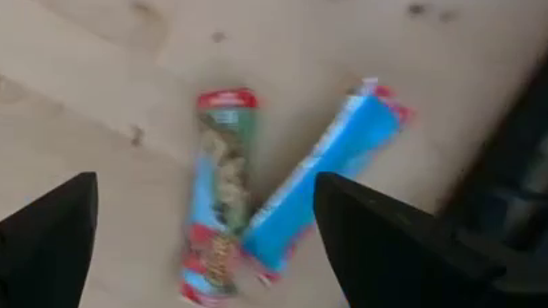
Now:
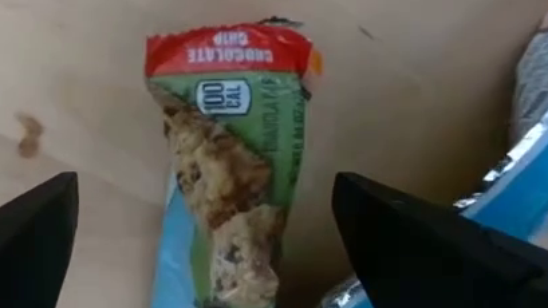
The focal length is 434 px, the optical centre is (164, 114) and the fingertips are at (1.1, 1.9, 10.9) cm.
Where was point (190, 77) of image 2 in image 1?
[214, 108]
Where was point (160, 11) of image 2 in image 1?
[199, 84]
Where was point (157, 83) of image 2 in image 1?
[199, 112]
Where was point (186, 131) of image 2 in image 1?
[210, 130]
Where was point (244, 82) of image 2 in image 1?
[233, 111]
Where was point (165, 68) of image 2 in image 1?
[204, 105]
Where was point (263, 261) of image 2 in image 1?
[239, 183]
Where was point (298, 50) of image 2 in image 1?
[252, 99]
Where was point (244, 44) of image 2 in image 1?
[233, 97]
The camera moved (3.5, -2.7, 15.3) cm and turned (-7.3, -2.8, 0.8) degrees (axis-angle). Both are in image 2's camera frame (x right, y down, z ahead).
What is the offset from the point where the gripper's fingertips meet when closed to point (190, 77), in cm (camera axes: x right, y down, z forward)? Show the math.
Same point in image 1: (214, 108)
Lens distortion: small
Corrected for the turn = (214, 108) rotated by (7.3, 2.8, -0.8) degrees = (236, 51)
Disparity in x = 236 - 190 = 46 px
Pixels from centre = 236 - 164 = 72 px
Depth = (focal length · move right - pixels from centre · move ahead) / disparity = (434 · 3.5 - 72 · 15.3) / 46 = (1519 - 1101.6) / 46 = 417.4 / 46 = 9.1 cm
Right of the camera = (x - centre x) · depth / focal length = (190 - 164) · 9.1 / 434 = 0.5 cm
Down from the camera = (y - centre y) · depth / focal length = (77 - 114) · 9.1 / 434 = -0.8 cm
Offset = (right, down, depth) - fingertips = (0.5, -0.8, 9.1) - (1.1, 1.9, 10.9) = (-0.6, -2.7, -1.8) cm
Between the fingers? no
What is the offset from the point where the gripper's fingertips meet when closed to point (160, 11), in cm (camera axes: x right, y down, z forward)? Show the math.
Same point in image 1: (199, 84)
Lens distortion: small
Corrected for the turn = (199, 84) rotated by (7.3, 2.8, -0.8) degrees = (220, 27)
Disparity in x = 220 - 160 = 60 px
Pixels from centre = 220 - 164 = 56 px
Depth = (focal length · move right - pixels from centre · move ahead) / disparity = (434 · 3.5 - 56 · 15.3) / 60 = (1519 - 856.8) / 60 = 662.2 / 60 = 11.0 cm
Right of the camera = (x - centre x) · depth / focal length = (160 - 164) · 11.0 / 434 = -0.1 cm
Down from the camera = (y - centre y) · depth / focal length = (11 - 114) · 11.0 / 434 = -2.6 cm
Offset = (right, down, depth) - fingertips = (-0.1, -2.6, 11.0) - (1.1, 1.9, 10.9) = (-1.2, -4.5, 0.1) cm
Between the fingers? no
